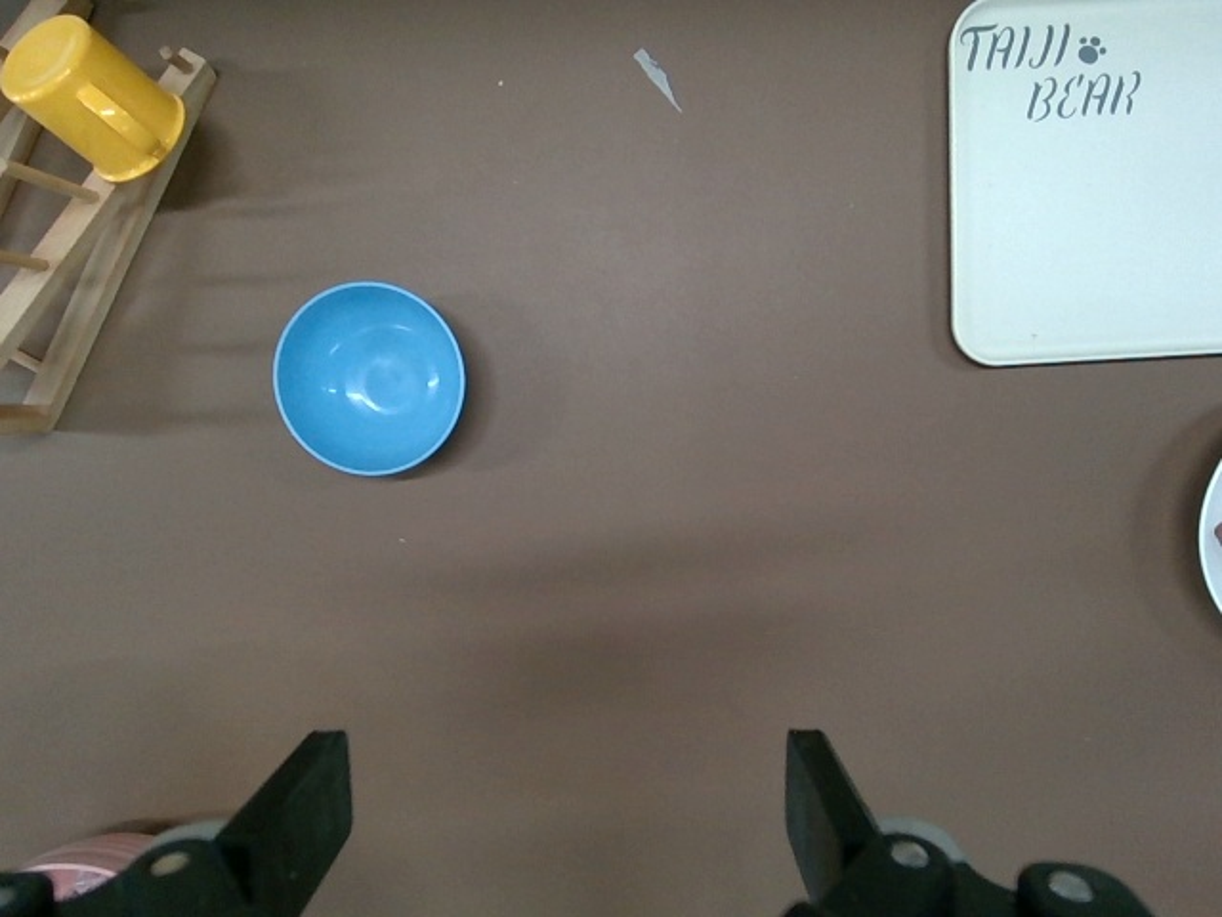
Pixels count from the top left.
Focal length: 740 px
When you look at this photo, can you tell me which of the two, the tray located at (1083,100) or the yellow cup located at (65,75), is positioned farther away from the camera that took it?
the tray
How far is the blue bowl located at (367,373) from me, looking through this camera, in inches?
21.6 in
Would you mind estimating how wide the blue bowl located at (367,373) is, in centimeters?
13.4 cm
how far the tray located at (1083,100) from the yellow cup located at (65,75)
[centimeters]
68.0 cm
